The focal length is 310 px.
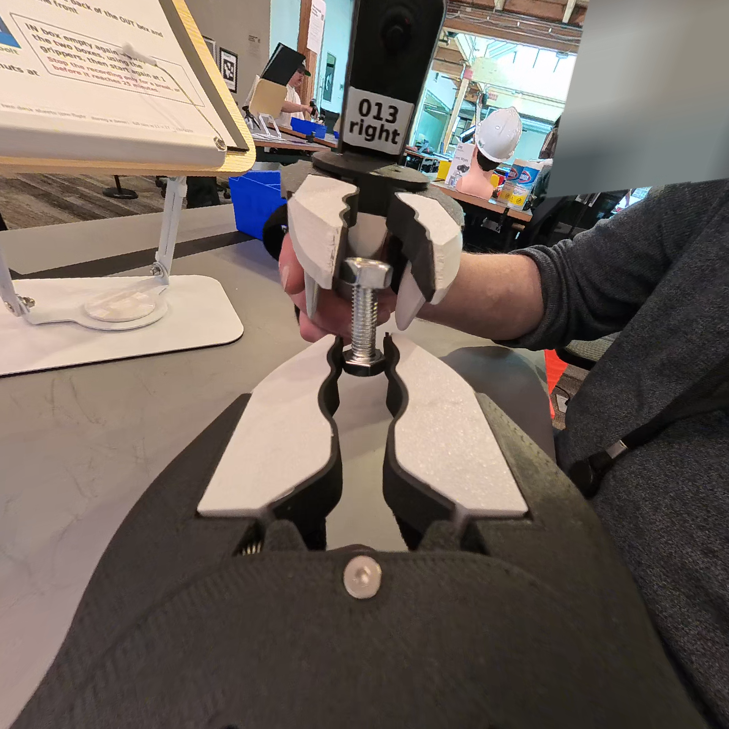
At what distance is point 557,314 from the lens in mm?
370

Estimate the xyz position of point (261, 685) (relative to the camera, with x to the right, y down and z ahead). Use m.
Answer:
(-0.013, 0.041, 0.039)

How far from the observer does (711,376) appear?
0.670 ft

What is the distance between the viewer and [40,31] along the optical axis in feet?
0.712

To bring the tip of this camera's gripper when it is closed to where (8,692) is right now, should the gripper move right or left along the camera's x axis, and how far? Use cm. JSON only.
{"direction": "left", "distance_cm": 15.4}

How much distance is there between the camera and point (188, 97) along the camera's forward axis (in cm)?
29.9

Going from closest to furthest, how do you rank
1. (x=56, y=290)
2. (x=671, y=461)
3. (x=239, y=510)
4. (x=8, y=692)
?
(x=239, y=510) → (x=8, y=692) → (x=671, y=461) → (x=56, y=290)

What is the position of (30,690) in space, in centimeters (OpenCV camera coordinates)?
(-14.6, 14.3, 13.4)

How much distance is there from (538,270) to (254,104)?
107.74 inches

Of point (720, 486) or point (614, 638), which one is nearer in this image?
point (614, 638)

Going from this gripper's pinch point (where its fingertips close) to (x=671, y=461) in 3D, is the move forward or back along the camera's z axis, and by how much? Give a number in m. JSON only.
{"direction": "forward", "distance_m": 0.067}

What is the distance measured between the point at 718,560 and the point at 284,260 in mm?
296

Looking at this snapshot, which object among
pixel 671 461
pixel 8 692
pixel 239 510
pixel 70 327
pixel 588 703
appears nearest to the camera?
pixel 588 703

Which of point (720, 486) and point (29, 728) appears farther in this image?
point (720, 486)

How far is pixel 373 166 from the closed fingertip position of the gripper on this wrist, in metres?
0.117

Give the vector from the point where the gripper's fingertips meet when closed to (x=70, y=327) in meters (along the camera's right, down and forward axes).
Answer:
(-0.290, -0.026, 0.160)

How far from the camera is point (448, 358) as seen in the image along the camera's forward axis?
42.0 cm

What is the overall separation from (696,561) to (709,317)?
0.544 ft

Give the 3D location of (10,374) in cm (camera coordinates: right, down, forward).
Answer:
(-29.0, 0.9, 25.1)

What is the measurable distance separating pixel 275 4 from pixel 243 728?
780.7 cm

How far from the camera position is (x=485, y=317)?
1.194ft

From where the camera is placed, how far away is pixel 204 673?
1.56 inches

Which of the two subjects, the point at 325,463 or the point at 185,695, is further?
the point at 325,463

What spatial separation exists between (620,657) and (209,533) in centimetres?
6.9

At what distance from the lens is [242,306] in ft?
1.336

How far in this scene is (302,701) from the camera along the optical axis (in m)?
0.038

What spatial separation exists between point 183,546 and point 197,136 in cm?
34.3
